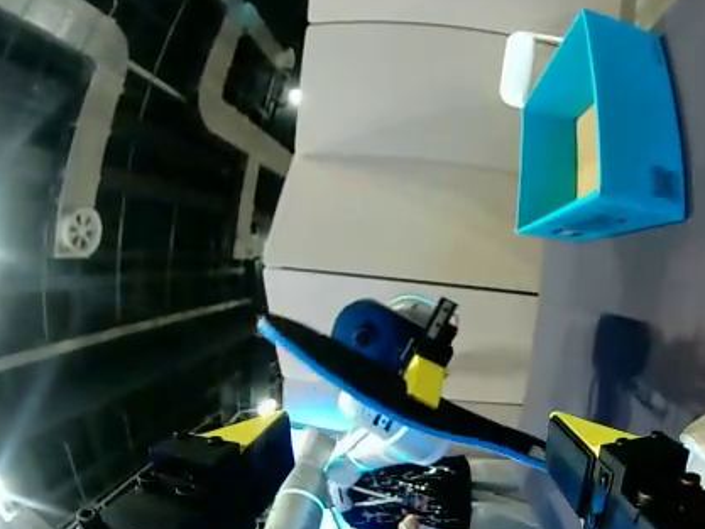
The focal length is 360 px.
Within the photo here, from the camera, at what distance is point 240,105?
4917 millimetres

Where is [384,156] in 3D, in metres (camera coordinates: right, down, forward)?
(0.164, -0.605, 1.922)

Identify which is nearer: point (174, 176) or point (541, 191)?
point (541, 191)

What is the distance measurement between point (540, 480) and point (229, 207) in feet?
18.327

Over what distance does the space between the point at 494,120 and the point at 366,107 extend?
708 millimetres

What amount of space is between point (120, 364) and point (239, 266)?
2874 millimetres

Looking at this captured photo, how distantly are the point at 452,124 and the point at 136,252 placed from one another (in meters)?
3.840

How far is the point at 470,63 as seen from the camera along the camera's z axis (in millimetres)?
1644

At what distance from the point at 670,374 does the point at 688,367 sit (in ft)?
0.126

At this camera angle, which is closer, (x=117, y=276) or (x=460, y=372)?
(x=460, y=372)

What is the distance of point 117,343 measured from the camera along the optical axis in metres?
3.522

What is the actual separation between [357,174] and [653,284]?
1677 mm

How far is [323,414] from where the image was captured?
207.9 cm

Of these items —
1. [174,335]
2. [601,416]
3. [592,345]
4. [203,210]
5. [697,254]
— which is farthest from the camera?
[203,210]

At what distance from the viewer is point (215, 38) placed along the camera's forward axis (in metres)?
3.694

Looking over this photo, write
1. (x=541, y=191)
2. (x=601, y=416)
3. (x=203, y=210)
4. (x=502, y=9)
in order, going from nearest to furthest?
(x=601, y=416) < (x=541, y=191) < (x=502, y=9) < (x=203, y=210)

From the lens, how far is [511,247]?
5.416ft

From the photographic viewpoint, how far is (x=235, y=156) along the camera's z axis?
204.36 inches

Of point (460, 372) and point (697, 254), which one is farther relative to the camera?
point (460, 372)

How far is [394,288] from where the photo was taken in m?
1.701

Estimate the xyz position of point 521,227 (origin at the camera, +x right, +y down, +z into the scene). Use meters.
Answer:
(0.345, -0.081, 0.673)

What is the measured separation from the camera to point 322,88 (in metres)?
1.859

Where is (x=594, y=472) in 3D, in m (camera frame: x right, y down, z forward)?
(0.060, 0.054, 0.064)
